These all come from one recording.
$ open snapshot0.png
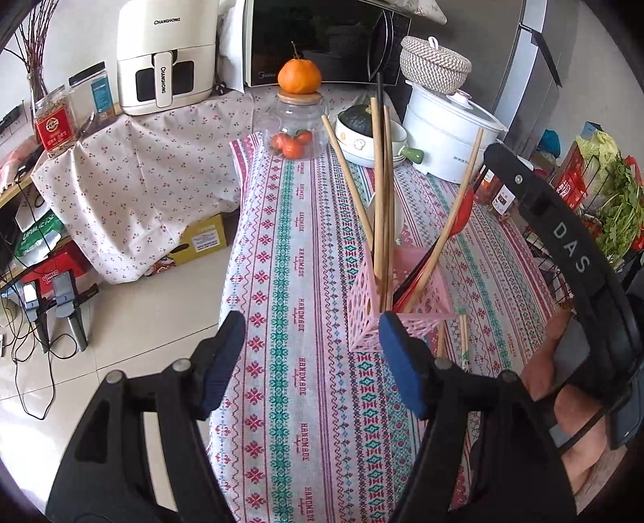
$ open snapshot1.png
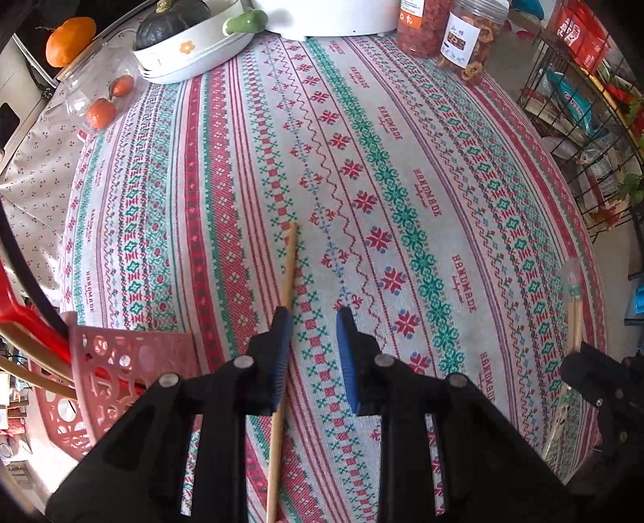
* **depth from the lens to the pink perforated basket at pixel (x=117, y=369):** 7 cm
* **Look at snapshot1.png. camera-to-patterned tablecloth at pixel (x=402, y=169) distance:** 17 cm
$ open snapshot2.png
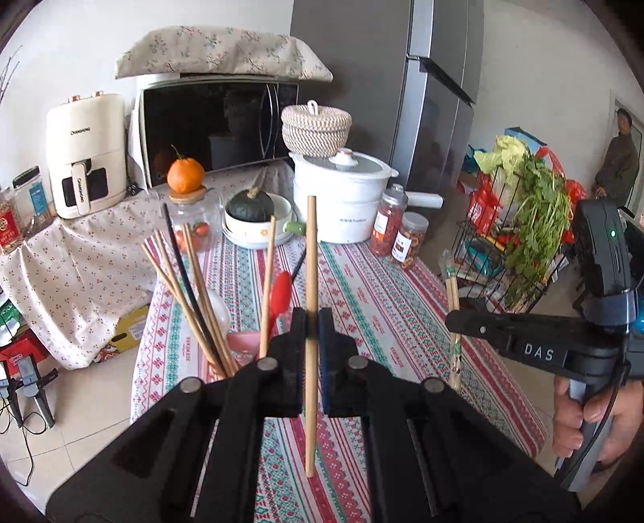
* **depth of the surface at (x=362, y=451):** 22 cm
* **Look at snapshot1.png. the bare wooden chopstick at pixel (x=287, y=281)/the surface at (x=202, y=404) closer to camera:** the surface at (x=202, y=404)
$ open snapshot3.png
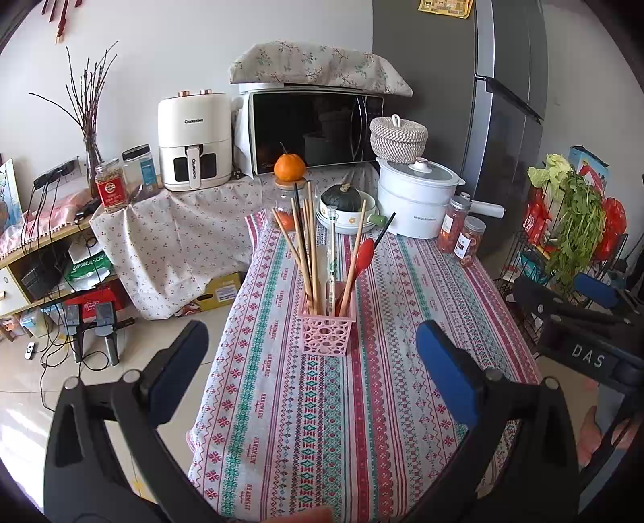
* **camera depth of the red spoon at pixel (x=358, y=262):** 34 cm
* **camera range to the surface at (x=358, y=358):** 36 cm
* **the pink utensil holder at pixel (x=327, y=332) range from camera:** 33 cm
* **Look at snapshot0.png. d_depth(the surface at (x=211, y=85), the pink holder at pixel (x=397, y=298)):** 21 cm
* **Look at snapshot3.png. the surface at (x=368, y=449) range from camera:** 24 cm
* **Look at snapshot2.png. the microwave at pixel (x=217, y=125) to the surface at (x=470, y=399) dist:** 76 cm
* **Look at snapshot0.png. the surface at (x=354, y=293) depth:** 25 cm
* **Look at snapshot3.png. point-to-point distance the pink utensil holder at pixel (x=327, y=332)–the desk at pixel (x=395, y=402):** 15 cm
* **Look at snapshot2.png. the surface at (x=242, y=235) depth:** 49 cm
